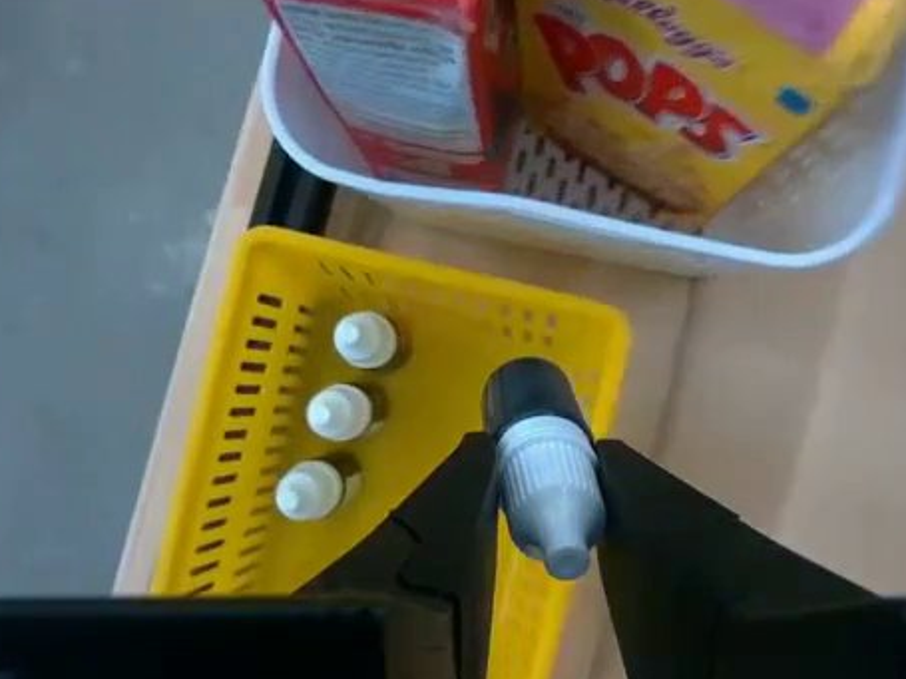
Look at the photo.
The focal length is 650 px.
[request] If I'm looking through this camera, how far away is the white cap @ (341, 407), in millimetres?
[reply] Roughly 193 mm.
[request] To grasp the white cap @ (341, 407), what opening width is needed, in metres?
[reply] Roughly 0.020 m.
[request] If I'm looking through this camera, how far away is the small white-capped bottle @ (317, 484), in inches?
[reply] Roughly 7.7 in.
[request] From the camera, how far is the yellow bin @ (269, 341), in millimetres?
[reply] Roughly 204 mm.
